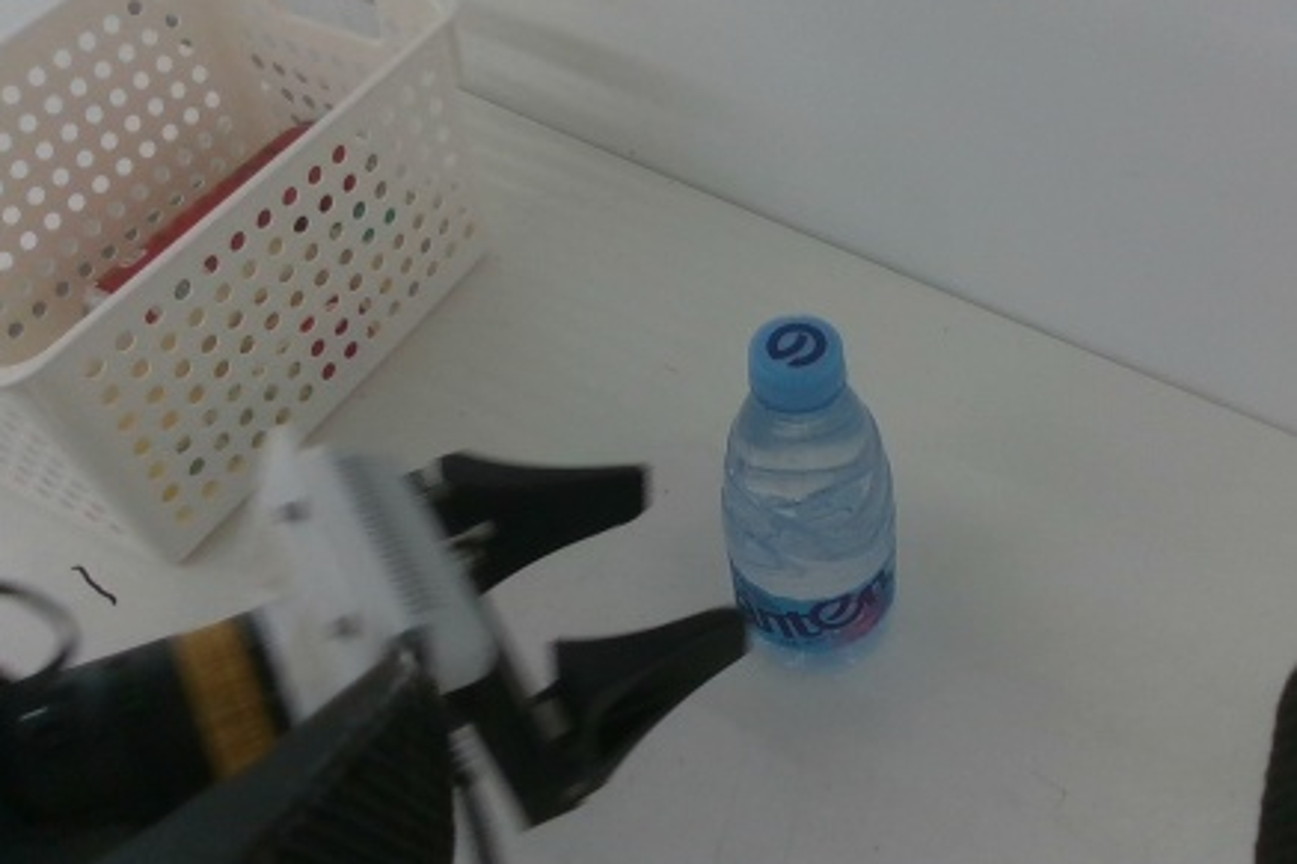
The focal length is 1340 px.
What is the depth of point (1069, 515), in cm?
59.9
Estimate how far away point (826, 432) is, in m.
0.449
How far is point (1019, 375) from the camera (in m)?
0.651
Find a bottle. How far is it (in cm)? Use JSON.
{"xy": [808, 515], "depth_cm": 46.8}
